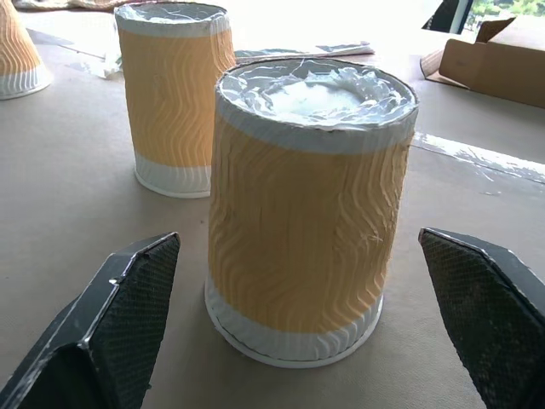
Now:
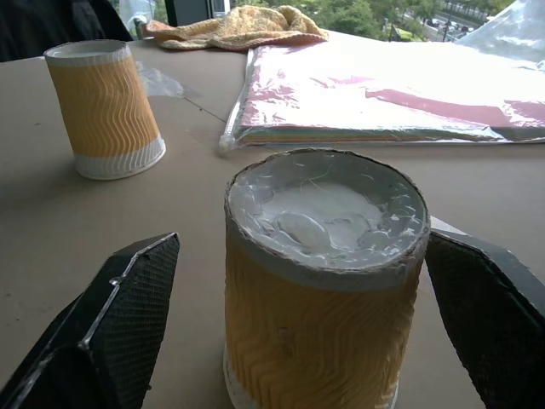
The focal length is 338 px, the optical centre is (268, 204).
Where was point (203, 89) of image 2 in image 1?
[74, 38]
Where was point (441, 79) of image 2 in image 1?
[281, 22]
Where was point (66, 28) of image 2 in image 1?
out of view
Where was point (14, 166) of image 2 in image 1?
out of view
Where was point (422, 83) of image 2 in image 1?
[267, 24]
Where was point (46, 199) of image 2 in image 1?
out of view
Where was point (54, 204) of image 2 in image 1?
out of view
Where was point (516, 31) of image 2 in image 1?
out of view
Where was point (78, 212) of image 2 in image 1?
out of view
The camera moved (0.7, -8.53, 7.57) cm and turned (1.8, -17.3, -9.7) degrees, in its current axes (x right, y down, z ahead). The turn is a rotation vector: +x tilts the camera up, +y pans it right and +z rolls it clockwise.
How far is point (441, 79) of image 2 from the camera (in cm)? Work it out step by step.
Same point in image 1: (281, 22)
Lens distortion: small
Corrected for the turn = (281, 22) rotated by (-1.8, 17.3, 9.7) degrees = (419, 37)
Shift in y = 37 − 79 = -42 px
Pixels from centre = 37 − 204 = -167 px
Depth = (focal length × move down − pixels from centre × move ahead) ÷ shift = (338 × (-8.53) − (-167) × 7.57) ÷ (-42) = (-2883.14 − (-1264.19)) ÷ (-42) = -1618.95 ÷ (-42) = 38.5 cm
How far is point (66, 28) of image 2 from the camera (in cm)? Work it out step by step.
Same point in image 1: out of view, so can't triangulate
Estimated depth ≈ 93.0 cm
